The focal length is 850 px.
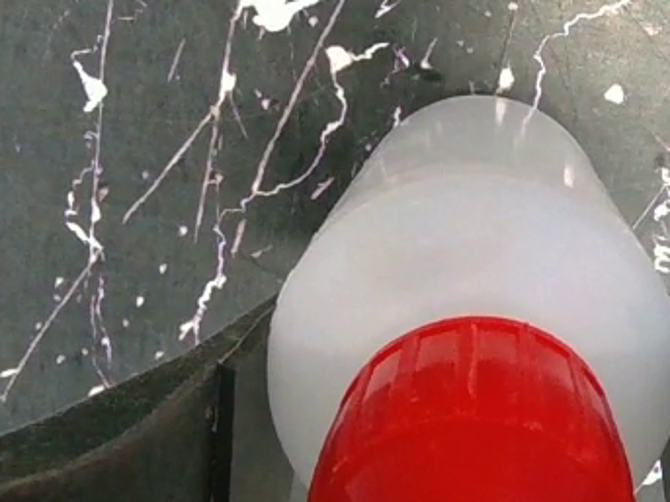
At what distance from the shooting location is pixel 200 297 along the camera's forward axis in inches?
8.83

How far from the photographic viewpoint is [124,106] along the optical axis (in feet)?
0.697

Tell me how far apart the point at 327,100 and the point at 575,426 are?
0.135 m

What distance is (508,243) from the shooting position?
0.344 feet

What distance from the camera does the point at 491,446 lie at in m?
0.079

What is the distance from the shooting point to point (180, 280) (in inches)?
8.80

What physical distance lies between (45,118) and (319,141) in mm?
63

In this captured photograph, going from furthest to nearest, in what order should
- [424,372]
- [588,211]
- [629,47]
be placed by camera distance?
[629,47] > [588,211] > [424,372]

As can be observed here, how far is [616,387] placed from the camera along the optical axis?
0.339ft

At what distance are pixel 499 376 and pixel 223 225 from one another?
0.454ft

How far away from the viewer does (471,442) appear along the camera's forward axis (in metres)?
0.080

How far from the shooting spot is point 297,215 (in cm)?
21.5

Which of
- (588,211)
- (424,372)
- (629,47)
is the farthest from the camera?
(629,47)

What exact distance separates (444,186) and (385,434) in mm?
40

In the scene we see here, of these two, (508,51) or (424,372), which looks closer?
(424,372)

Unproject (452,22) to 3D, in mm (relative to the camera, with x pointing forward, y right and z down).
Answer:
(196, 28, -54)

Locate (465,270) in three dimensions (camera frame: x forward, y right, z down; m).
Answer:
(0.104, 0.016, 0.002)

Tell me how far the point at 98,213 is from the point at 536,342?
0.150 meters

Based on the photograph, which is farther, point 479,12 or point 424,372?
point 479,12

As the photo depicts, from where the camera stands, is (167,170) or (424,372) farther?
(167,170)

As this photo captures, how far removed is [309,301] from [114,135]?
0.388 ft

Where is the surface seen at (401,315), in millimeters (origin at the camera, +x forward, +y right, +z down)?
(104, 8, 8)

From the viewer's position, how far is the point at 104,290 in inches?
8.94
